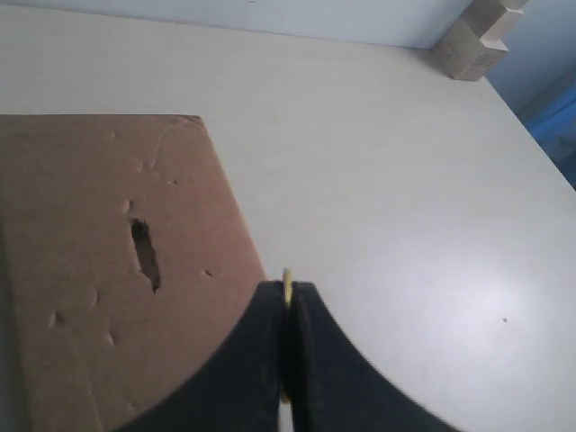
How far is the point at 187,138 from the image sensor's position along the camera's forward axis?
310mm

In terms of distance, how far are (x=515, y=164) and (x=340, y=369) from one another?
2.557 feet

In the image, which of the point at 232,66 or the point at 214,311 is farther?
the point at 232,66

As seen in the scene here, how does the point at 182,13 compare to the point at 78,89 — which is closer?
the point at 78,89

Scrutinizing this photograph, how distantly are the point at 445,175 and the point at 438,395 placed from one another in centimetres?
32.0

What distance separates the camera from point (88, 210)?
0.246 meters

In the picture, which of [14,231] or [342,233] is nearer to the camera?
[14,231]

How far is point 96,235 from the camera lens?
0.788 ft

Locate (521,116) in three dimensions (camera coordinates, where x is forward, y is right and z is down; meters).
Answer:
(1.419, 0.746, -0.252)

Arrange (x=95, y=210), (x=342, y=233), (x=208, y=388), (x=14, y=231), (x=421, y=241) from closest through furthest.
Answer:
(x=208, y=388)
(x=14, y=231)
(x=95, y=210)
(x=342, y=233)
(x=421, y=241)

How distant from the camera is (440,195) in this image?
0.603 metres

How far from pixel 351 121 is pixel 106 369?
46.9cm

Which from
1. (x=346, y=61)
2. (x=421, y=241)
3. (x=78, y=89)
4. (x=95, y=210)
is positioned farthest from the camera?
(x=346, y=61)

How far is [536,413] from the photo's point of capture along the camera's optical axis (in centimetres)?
46.5

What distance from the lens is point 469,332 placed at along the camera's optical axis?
1.592 ft

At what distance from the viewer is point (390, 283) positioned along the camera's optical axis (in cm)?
47.0

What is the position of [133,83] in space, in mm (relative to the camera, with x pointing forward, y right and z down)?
(461, -158, -117)

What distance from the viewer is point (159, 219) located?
26.4cm

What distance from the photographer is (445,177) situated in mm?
633

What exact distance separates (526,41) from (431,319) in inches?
32.09

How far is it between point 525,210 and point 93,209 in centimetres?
64.5

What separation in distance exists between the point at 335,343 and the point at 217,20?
0.562 meters

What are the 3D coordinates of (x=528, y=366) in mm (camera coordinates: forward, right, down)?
(498, 270, 190)
